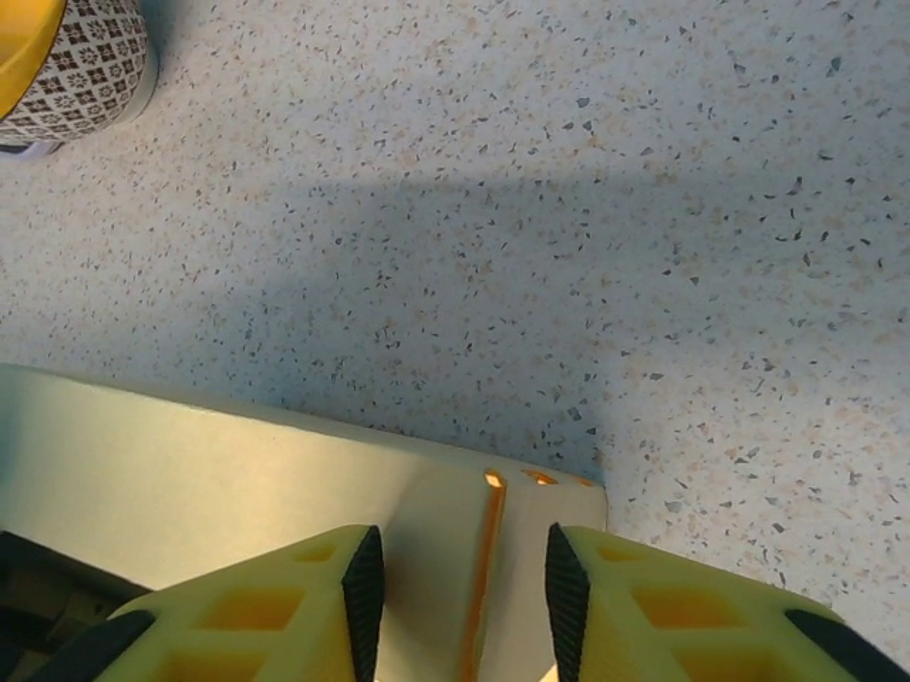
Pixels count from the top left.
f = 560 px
Which horizontal and vertical shift centers the end effector on the yellow bowl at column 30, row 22? Tell me briefly. Shift 19.6 centimetres left and 9.3 centimetres up.
Looking at this photo, what's the depth of the yellow bowl? Tell me briefly. Somewhere near 25.1 centimetres.
